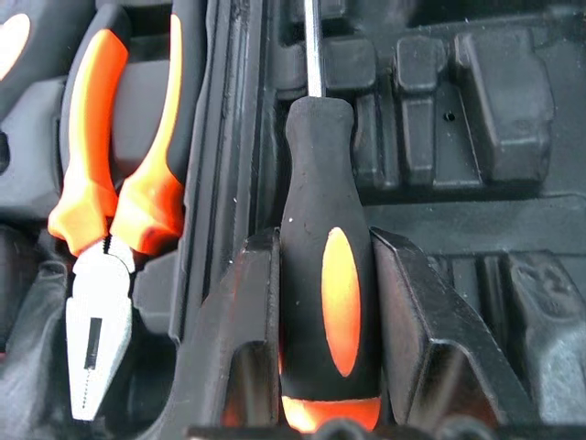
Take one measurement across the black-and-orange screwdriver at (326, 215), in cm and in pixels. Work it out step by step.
Real size ≈ 1.9 cm
Opposite edges: (283, 215), (363, 215)
Size in the image = 363 − 283 = 80 px
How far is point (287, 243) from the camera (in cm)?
8.1
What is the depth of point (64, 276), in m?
0.113
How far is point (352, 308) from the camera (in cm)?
7.4
